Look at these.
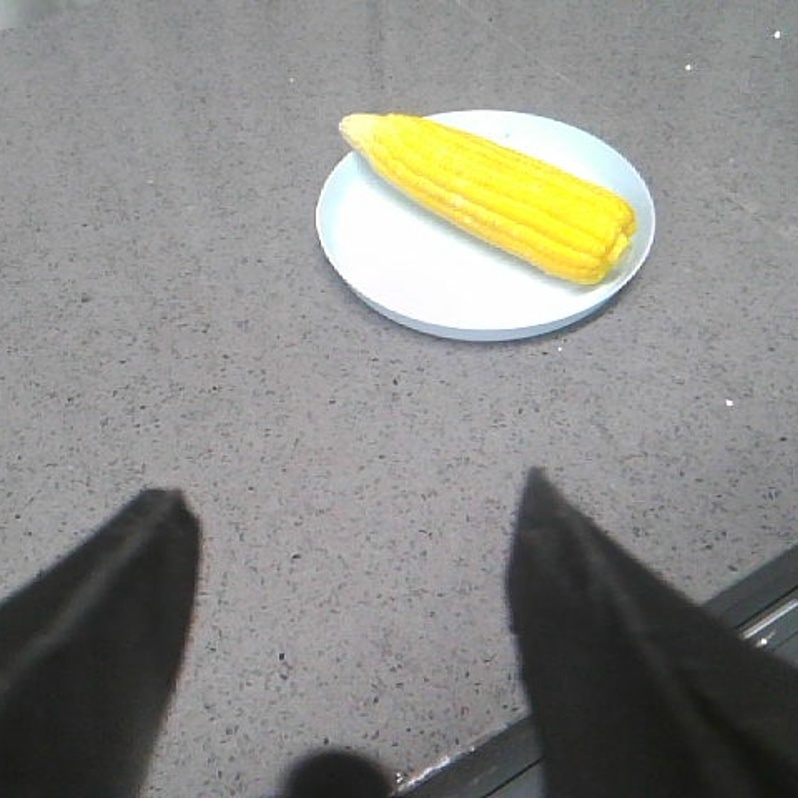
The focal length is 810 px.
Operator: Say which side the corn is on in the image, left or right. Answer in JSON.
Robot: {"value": "right"}
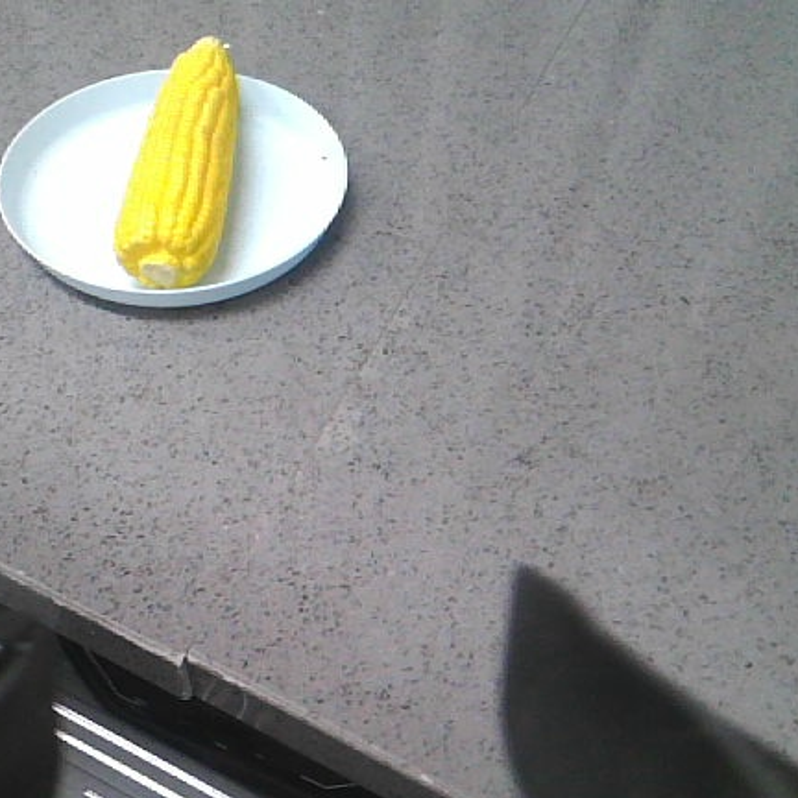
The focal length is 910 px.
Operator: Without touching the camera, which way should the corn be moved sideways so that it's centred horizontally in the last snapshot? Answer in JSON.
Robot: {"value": "right"}
